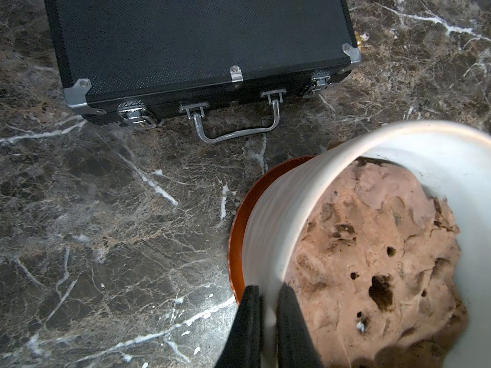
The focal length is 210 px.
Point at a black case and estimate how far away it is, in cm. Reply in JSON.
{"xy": [150, 58], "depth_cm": 19.4}
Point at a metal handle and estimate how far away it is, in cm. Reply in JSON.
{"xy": [246, 132], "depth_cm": 25.8}
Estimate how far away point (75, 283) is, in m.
0.22
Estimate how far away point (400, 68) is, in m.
0.33
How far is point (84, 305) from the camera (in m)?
0.22
